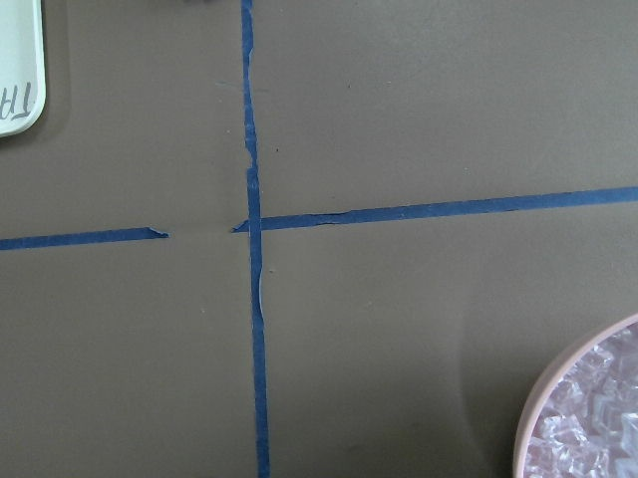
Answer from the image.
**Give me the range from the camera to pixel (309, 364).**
13.8 inches

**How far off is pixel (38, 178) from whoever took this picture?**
15.9 inches

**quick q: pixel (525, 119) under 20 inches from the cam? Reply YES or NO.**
YES

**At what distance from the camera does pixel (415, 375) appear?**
13.2 inches

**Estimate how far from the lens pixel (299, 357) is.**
13.9 inches

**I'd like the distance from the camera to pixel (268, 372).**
14.0 inches

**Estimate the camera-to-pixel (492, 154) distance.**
13.3 inches

